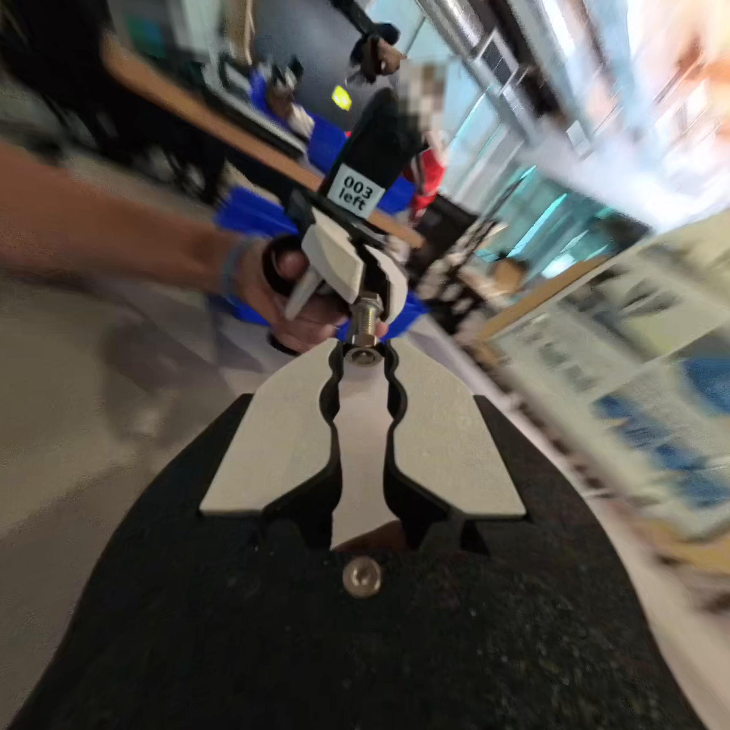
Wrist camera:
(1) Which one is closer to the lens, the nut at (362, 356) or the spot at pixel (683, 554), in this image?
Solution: The nut at (362, 356)
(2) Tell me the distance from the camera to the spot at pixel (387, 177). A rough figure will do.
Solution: 9 inches
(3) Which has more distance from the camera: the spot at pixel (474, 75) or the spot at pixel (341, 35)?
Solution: The spot at pixel (474, 75)
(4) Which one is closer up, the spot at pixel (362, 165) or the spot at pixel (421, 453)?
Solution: The spot at pixel (421, 453)
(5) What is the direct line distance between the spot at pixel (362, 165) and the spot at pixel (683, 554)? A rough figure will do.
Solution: 17 inches
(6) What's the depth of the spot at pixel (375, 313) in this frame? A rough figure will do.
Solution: 6 inches
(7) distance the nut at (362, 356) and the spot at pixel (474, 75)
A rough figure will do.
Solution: 263 inches
